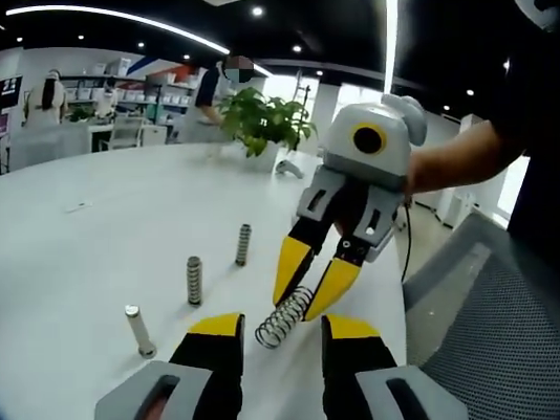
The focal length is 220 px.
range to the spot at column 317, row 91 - 485.4 cm
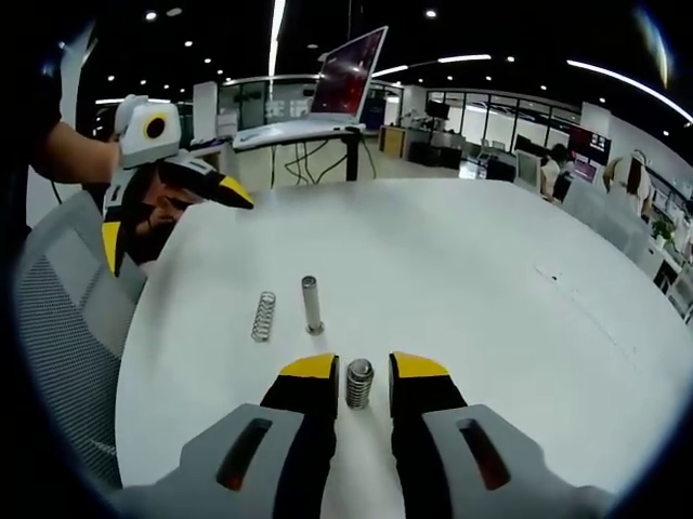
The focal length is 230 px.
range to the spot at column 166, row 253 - 28.7 cm
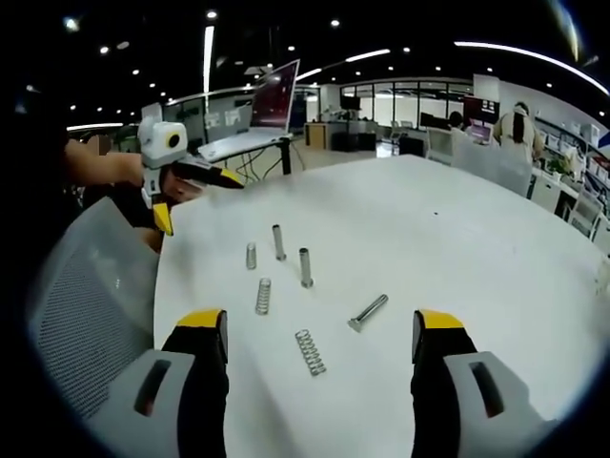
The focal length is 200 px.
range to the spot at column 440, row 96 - 370.0 cm
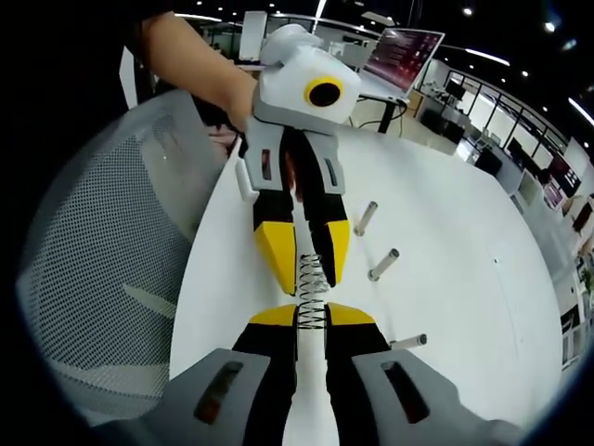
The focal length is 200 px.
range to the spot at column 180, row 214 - 23.7 cm
